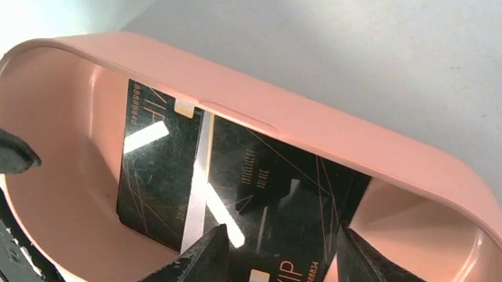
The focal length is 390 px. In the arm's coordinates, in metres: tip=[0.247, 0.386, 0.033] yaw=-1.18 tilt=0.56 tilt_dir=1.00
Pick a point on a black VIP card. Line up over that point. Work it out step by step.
Black VIP card: pixel (283, 196)
Spot straight below the gripper: (288, 224)
Error right in the picture ≈ -0.001 m
Error up in the picture ≈ 0.012 m
Picture right, in the arm's axes = (cos(yaw), sin(yaw)) = (cos(-1.18), sin(-1.18)) = (0.381, -0.925)
Picture up, in the arm's axes = (-sin(yaw), cos(yaw)) = (0.925, 0.381)
Move = error right × picture right + error up × picture up = -0.001 × (0.381, -0.925) + 0.012 × (0.925, 0.381) = (0.011, 0.005) m
New position = tip + move = (0.247, 0.386) + (0.011, 0.005) = (0.258, 0.391) m
Length of the move = √(0.011² + 0.005²) = 0.012 m
Lined up before moving (within 0.02 m)? 0.012 < 0.02, so yes
